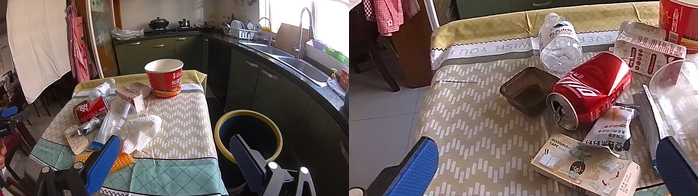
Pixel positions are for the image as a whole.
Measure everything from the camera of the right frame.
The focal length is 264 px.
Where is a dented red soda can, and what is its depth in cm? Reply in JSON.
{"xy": [589, 90], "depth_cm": 30.8}
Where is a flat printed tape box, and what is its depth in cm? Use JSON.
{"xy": [585, 171], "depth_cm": 26.6}
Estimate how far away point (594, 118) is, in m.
0.306
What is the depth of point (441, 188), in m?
0.268
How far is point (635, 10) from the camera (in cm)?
56.4
